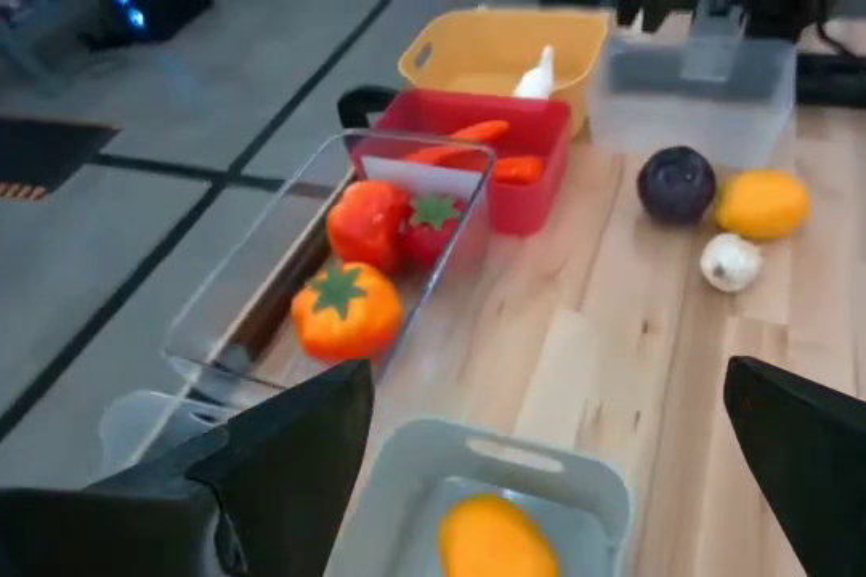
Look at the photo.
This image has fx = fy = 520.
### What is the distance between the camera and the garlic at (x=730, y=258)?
0.396 meters.

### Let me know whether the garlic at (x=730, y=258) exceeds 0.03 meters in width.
yes

